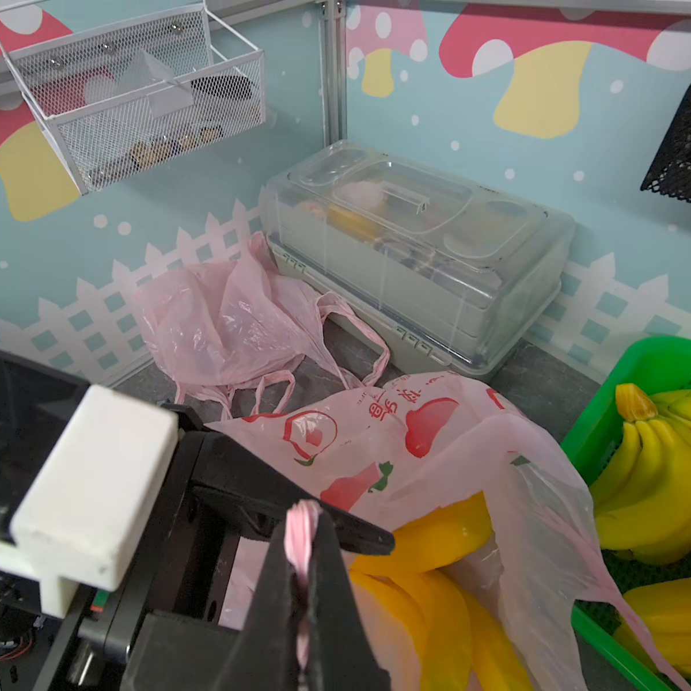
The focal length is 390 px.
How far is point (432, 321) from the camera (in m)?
0.486
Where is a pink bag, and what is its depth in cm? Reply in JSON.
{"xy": [231, 320], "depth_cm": 64.4}
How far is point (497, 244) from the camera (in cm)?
45.1
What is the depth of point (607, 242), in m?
0.510
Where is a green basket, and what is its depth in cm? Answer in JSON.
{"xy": [668, 363], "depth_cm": 48.9}
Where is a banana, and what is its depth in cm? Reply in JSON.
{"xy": [614, 476], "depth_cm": 44.3}
